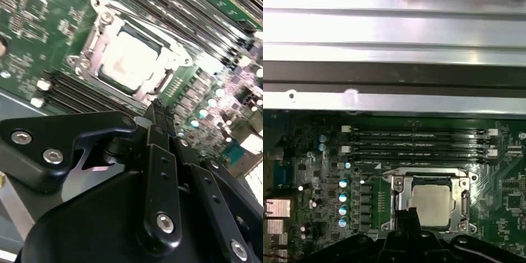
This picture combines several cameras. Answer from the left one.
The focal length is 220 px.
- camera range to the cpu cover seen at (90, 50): 0.200 meters
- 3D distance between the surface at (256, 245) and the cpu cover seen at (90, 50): 0.187 meters
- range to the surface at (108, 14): 0.184 meters
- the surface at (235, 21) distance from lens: 0.183 meters
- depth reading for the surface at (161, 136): 0.114 meters
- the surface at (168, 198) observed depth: 0.072 meters
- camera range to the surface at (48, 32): 0.200 meters
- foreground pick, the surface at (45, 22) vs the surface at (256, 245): the surface at (256, 245)
